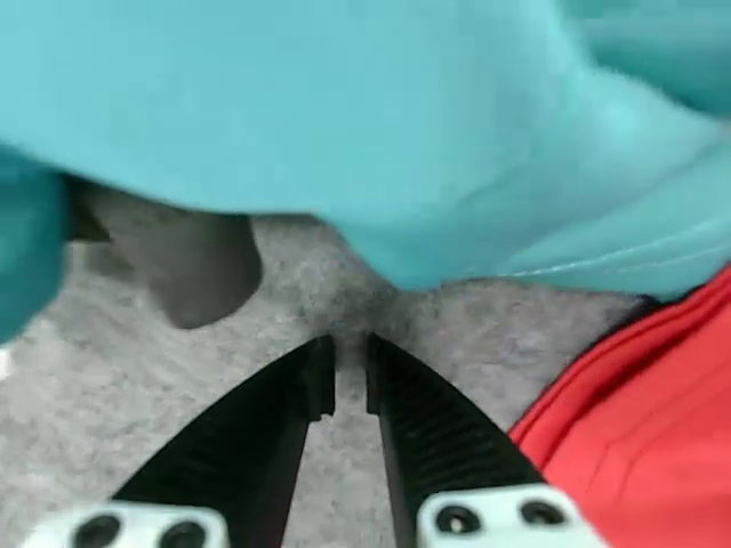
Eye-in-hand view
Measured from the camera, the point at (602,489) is 14.4 cm away.
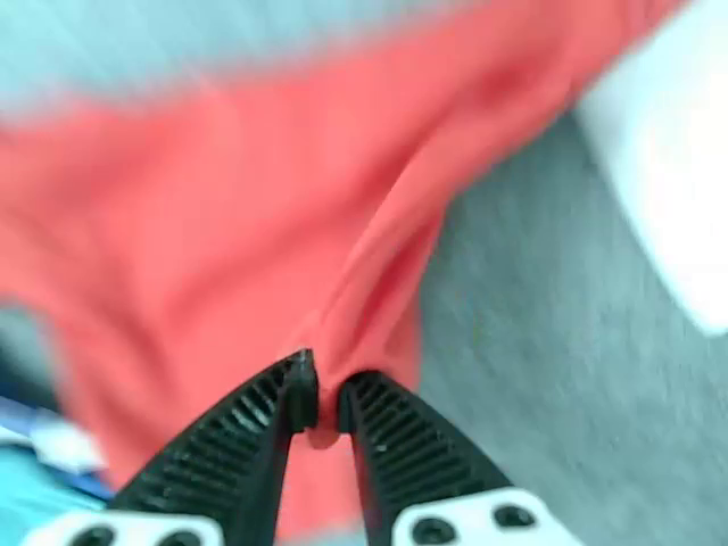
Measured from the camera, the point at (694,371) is 27.7 cm away.
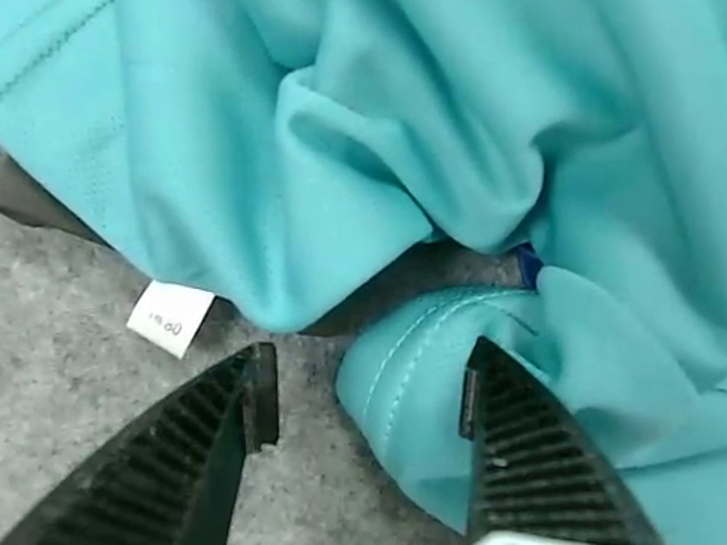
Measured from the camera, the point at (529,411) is 10.7 cm away.
